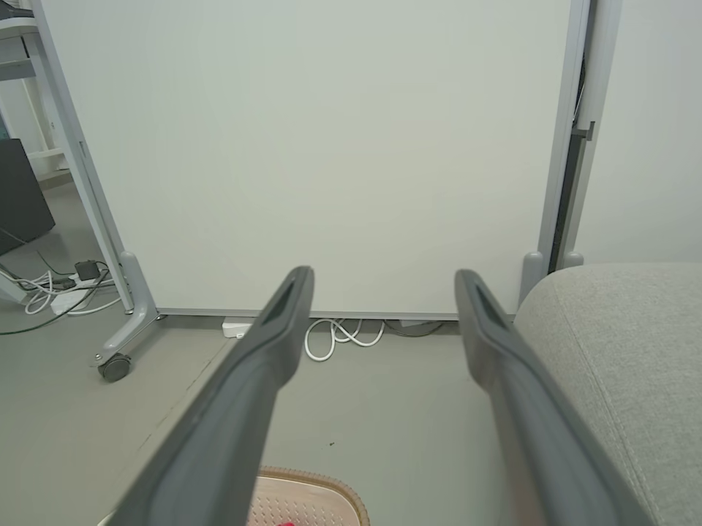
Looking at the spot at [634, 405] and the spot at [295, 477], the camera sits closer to the spot at [634, 405].
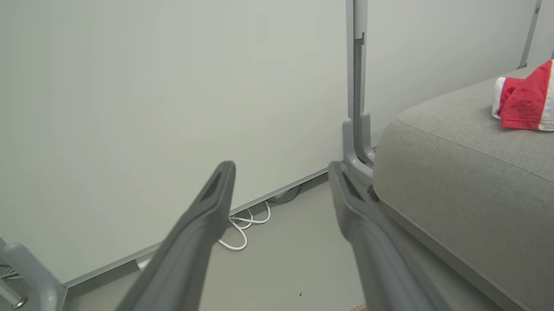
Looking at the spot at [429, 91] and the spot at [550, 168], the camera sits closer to the spot at [550, 168].
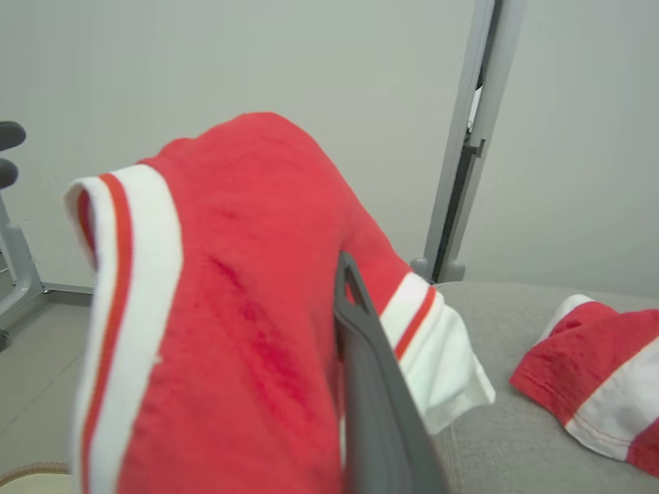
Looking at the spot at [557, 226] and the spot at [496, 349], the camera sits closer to the spot at [496, 349].
